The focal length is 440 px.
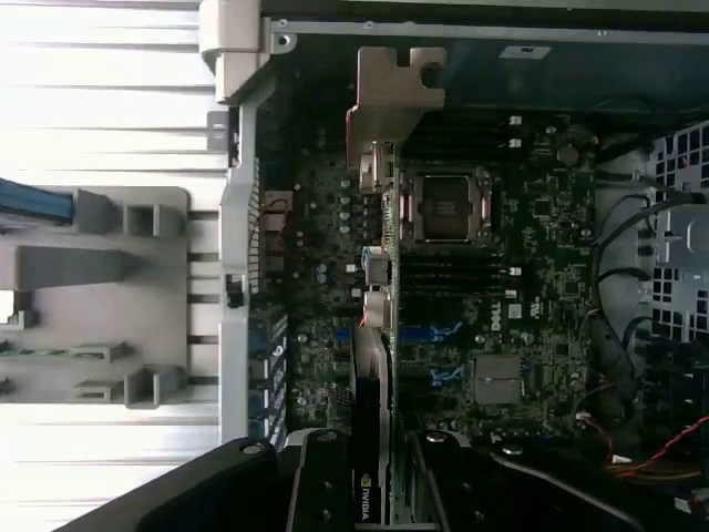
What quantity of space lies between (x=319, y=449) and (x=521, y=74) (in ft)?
1.063

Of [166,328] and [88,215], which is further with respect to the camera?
[166,328]

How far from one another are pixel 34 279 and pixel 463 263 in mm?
333

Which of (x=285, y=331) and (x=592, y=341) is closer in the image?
(x=285, y=331)

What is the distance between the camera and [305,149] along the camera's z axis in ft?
1.307

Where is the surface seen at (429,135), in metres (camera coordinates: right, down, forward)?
(0.069, -0.124, 0.399)

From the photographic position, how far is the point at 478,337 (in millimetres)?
404

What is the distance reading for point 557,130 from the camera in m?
0.403

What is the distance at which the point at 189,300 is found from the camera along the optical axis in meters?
0.420

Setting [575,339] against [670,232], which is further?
[575,339]

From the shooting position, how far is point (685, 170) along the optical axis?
1.244 feet

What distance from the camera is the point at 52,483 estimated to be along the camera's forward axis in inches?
16.51

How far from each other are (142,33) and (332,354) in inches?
13.98

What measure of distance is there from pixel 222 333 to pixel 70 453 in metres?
0.297

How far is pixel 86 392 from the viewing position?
0.392 metres

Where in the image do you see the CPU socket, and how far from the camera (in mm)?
(445, 210), 400 mm

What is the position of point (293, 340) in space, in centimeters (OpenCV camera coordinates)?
(-5.6, 6.4, 40.4)

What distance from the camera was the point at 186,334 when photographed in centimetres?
41.7

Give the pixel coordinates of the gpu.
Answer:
[382,334]
